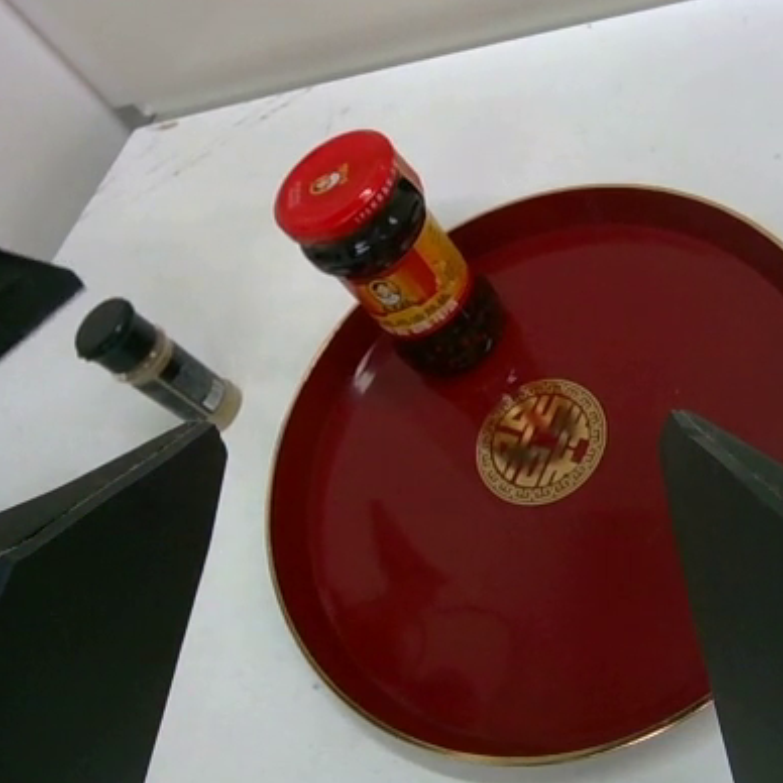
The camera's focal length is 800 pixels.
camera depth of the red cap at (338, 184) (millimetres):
366
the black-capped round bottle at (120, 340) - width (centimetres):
3
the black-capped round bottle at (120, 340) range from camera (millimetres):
447
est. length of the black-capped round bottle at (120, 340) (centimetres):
11
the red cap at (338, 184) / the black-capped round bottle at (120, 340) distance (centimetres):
17
